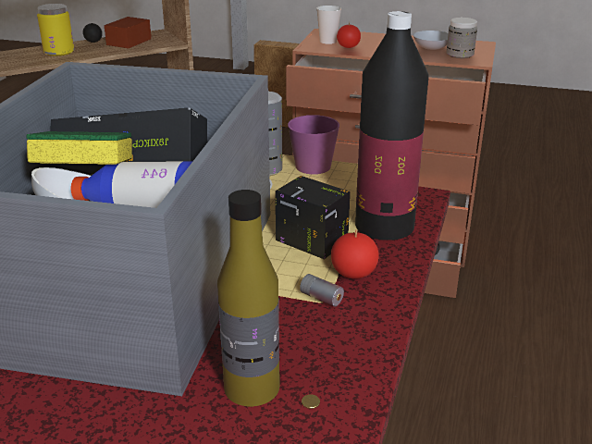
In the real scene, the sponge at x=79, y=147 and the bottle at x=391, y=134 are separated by 15.7 inches, point to point.
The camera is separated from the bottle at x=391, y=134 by 37.7 inches.
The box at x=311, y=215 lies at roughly 38.4 inches from the camera.
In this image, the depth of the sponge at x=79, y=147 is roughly 33.4 inches.
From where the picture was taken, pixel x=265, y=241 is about 40.7 inches away.
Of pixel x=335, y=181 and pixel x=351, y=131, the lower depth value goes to pixel x=335, y=181.
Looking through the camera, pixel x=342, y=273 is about 36.8 inches away.
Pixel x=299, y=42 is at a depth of 165.1 inches.
